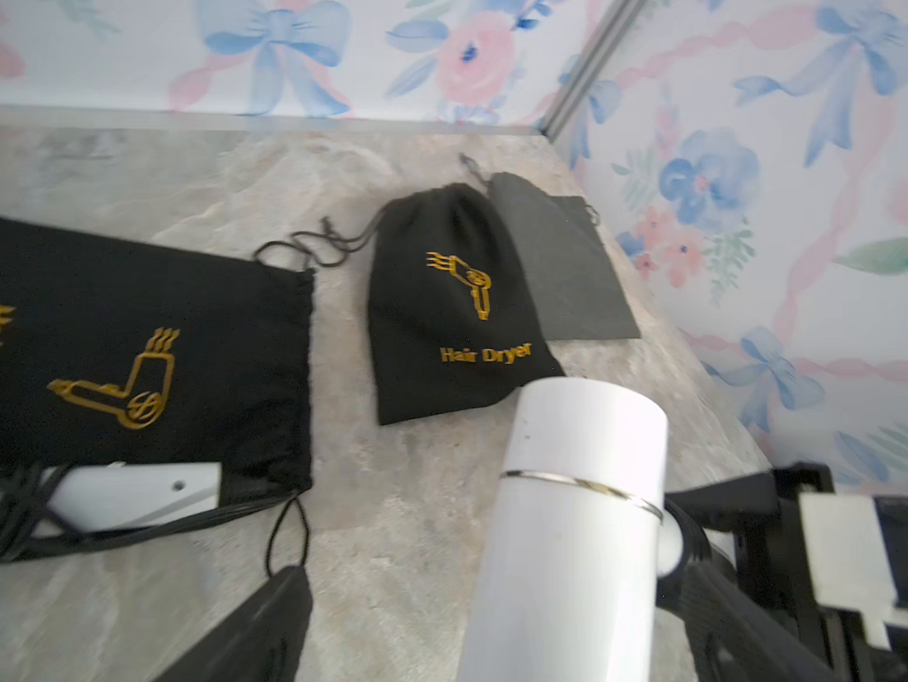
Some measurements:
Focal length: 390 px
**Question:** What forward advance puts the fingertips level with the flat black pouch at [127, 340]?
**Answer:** Approx. 18.8 cm.

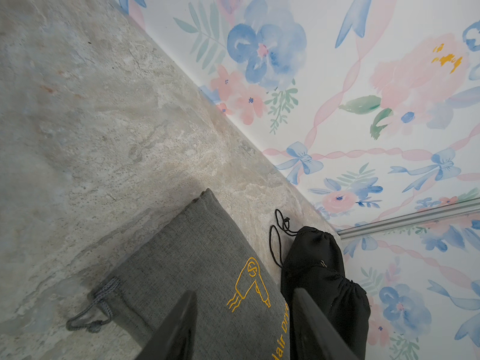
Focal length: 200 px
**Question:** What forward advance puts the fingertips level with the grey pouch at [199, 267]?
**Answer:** Approx. 10.6 cm.

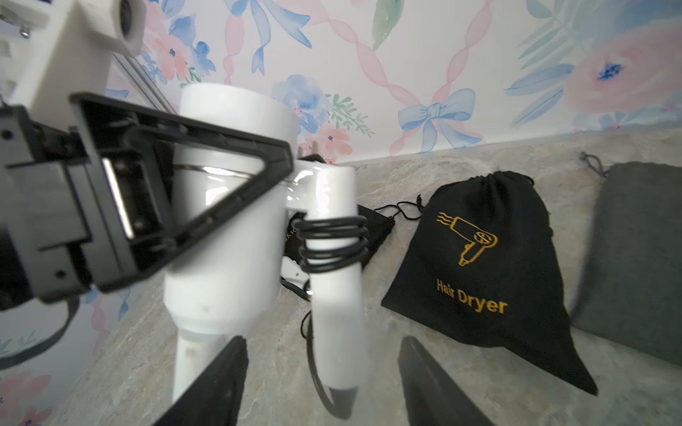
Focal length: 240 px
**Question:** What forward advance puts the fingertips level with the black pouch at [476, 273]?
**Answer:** Approx. 16.6 cm.

